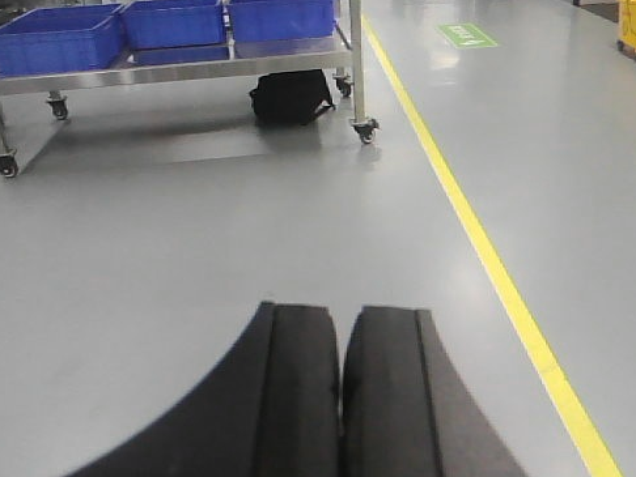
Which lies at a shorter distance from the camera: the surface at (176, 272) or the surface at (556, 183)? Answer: The surface at (176, 272)
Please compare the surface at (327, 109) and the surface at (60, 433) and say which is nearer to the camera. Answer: The surface at (60, 433)
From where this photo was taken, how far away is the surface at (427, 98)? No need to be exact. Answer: 312 cm
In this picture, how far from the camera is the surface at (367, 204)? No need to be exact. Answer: 217 cm
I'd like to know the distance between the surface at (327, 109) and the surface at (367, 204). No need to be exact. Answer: 102 cm
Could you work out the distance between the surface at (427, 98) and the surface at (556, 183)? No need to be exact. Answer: 106 cm
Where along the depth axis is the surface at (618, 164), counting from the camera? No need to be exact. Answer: 235 cm
